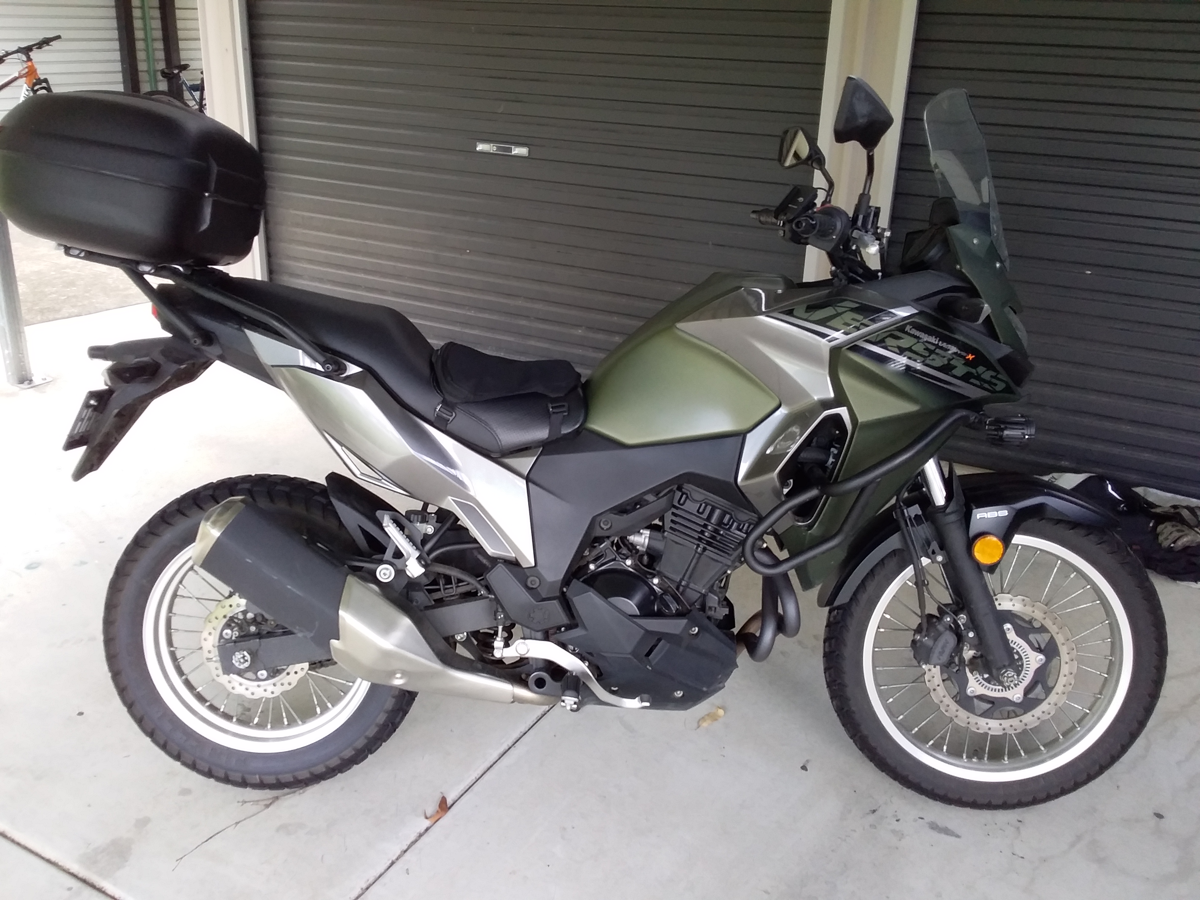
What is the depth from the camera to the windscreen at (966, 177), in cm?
202.5
